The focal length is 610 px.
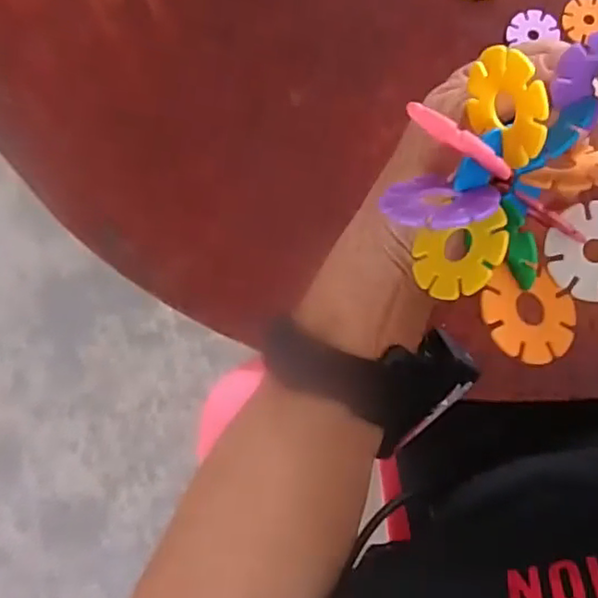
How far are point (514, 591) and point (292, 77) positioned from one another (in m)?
0.301

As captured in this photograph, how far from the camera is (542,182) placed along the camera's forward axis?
0.726 ft

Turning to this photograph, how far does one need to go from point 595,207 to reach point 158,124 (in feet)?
0.870

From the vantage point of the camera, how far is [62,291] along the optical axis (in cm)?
99.1

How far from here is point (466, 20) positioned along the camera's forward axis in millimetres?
349

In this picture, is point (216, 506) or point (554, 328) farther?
point (216, 506)

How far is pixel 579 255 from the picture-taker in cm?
23.7

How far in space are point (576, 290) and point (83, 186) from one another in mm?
291

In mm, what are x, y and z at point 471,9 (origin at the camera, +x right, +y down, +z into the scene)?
(108, -181, 349)

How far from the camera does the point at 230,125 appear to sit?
38.2cm

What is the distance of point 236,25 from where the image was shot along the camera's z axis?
0.381 metres

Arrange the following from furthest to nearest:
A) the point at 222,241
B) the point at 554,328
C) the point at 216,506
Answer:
the point at 222,241 > the point at 216,506 > the point at 554,328

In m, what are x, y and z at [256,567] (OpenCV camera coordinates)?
(-0.013, 0.111, 0.282)

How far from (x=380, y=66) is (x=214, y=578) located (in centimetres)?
28.5

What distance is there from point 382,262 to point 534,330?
0.071 metres

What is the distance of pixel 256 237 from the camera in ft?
1.246

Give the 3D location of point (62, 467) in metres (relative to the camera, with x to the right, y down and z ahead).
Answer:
(-0.315, 0.228, 0.987)

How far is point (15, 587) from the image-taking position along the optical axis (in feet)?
3.320

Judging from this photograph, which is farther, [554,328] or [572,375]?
[572,375]

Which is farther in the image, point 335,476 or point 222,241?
point 222,241

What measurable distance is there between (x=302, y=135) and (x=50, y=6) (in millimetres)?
179

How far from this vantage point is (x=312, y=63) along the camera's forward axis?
37.5 cm

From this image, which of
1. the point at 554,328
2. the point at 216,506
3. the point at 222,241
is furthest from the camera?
the point at 222,241
